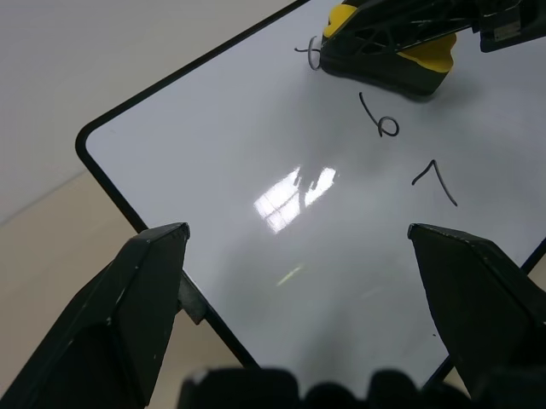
**Question:** Along the viewing direction, how far away is pixel (84,142)?
**Answer:** 0.170 m

**Question:** Say the depth of pixel (319,301).
**Answer:** 0.155 m

**Question:** Depth to pixel (173,132), please.
**Answer:** 0.177 m

**Question:** Please report the distance between the lens and pixel (231,269).
**Answer:** 0.158 m

**Question:** Work out how far pixel (207,264) is from the camera's viewpoint.
**Answer:** 0.158 m

